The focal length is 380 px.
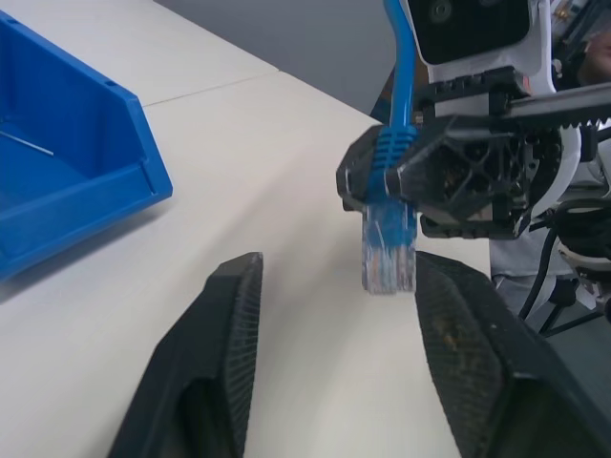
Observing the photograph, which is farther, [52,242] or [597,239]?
[597,239]

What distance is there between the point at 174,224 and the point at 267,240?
0.225 ft

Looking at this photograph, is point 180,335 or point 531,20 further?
point 531,20

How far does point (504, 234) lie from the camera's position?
0.514ft

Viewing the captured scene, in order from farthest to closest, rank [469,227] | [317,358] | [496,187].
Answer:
1. [317,358]
2. [469,227]
3. [496,187]

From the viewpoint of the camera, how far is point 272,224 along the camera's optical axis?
0.30 meters

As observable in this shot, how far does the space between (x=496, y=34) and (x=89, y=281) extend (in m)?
0.23

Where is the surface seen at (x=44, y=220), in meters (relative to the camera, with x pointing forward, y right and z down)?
(0.179, -0.125, -0.005)

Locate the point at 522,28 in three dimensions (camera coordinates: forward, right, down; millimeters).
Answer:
(141, 82, -77)

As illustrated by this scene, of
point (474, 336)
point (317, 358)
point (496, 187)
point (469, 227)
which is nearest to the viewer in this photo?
point (474, 336)

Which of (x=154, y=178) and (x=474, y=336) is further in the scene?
(x=154, y=178)

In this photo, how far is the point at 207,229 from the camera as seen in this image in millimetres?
273

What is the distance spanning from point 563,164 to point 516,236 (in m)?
0.04

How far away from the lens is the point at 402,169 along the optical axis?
3.74 inches

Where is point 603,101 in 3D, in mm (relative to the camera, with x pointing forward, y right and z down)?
(110, 88, -38)

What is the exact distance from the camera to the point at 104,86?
221mm

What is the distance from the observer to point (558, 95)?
0.12 m

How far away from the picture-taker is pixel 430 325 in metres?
0.09

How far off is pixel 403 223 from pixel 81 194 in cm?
17.2

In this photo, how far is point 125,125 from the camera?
22.5 cm

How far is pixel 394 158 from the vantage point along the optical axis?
0.342 feet

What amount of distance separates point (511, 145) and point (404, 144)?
0.156ft

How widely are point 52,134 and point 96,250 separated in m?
0.10
